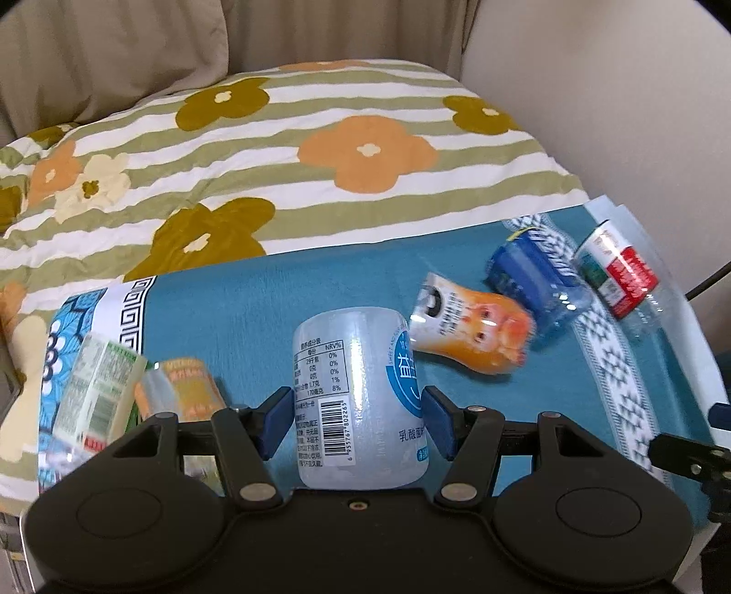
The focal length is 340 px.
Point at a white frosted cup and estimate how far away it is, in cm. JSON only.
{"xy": [359, 423], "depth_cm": 12.5}
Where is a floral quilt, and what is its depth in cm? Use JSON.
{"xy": [290, 157], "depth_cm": 64.0}
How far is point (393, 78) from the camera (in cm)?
84.4
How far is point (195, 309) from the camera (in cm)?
26.9
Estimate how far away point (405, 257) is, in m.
0.311
